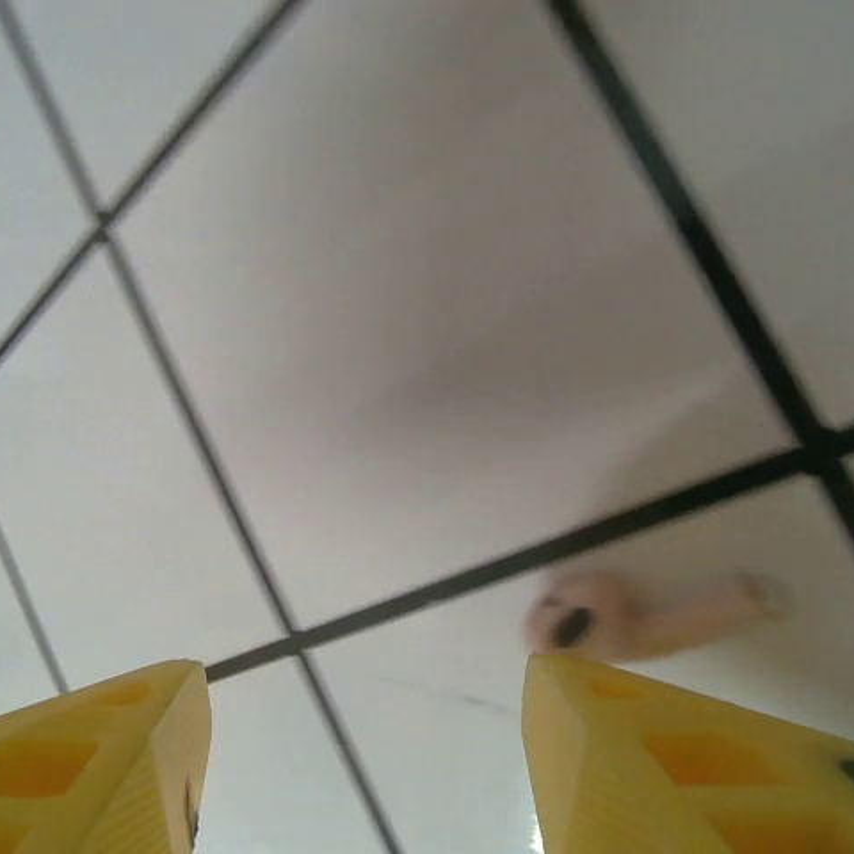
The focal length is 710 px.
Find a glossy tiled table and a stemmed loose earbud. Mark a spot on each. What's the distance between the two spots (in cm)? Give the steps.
Glossy tiled table: at (404, 267), depth ~ 11.4 cm
Stemmed loose earbud: at (636, 614), depth ~ 10.3 cm
Difference in the image plane ~ 6.3 cm
Depth difference = 11.4 - 10.3 = 1.1 cm
Straight-line distance = sqrt(difference in the image plane**2 + depth difference**2) = sqrt(6.3**2 + 1.1**2) = 6.4 cm
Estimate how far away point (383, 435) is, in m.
0.12
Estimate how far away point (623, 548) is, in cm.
10.2
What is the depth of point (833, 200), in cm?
8.0
